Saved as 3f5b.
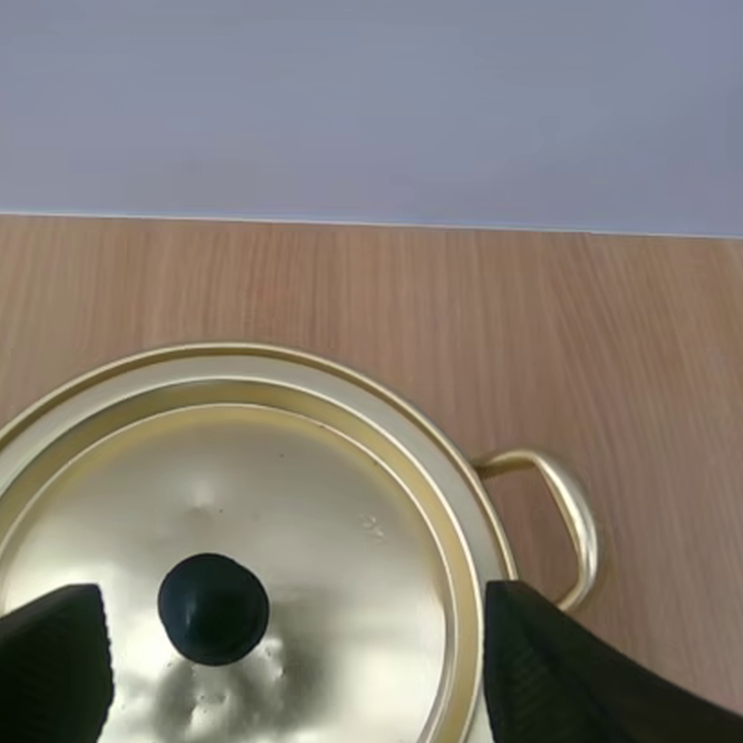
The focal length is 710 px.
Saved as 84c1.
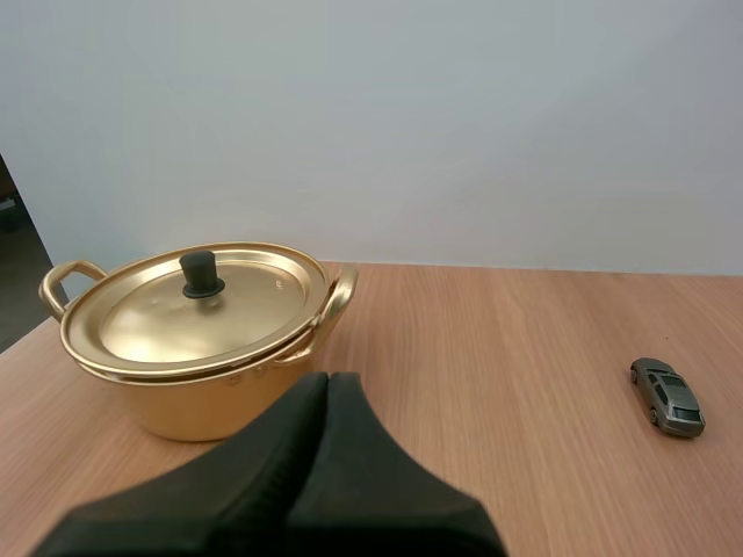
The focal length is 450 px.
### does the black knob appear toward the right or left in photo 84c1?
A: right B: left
B

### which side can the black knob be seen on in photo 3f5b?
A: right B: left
B

